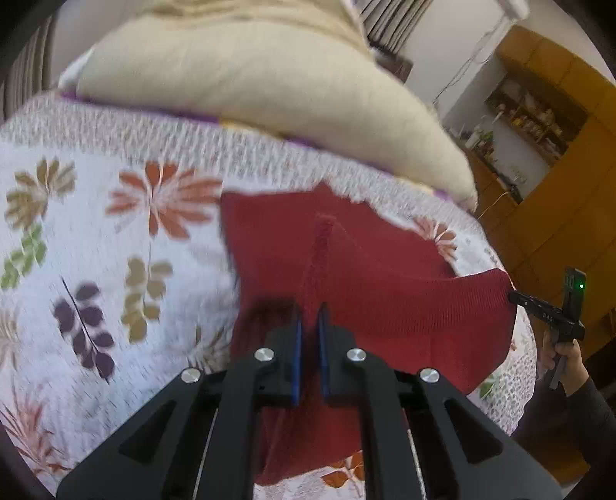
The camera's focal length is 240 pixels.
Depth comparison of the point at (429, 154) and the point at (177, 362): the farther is the point at (429, 154).
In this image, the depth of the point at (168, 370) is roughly 156 millimeters.
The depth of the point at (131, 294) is 178 millimeters.
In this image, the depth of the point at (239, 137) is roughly 439 millimeters.
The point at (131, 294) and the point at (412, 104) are 774 millimeters apart.
